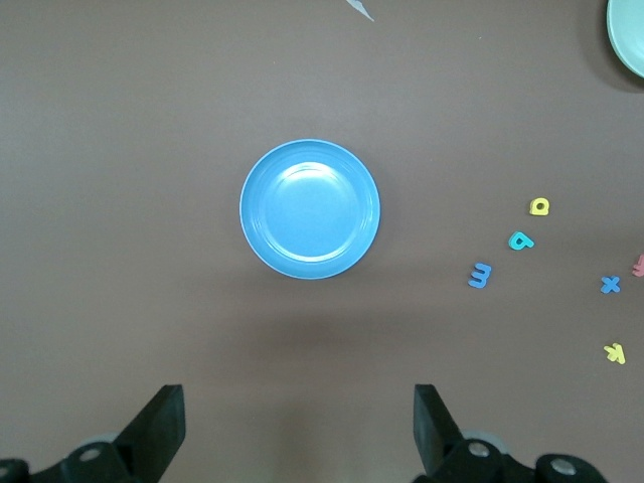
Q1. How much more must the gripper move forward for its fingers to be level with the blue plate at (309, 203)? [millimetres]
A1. Estimated 411 mm.

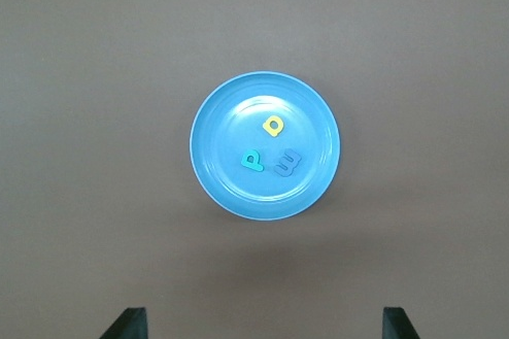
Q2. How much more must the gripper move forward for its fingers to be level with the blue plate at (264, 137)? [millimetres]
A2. Estimated 386 mm.

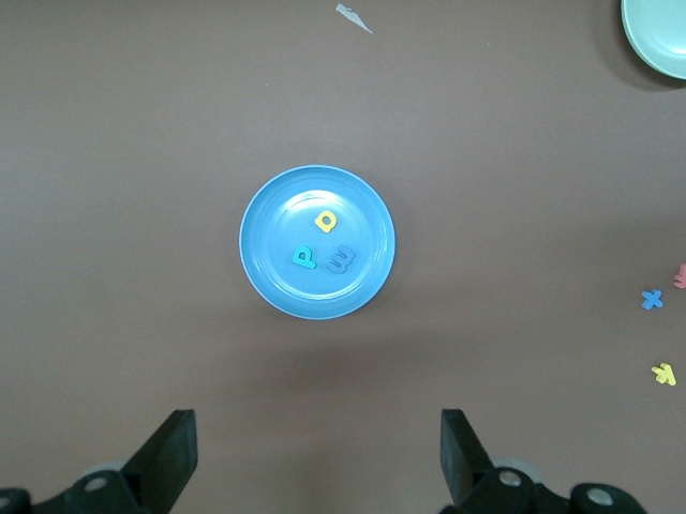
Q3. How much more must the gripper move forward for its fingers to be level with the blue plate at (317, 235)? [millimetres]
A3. Estimated 387 mm.

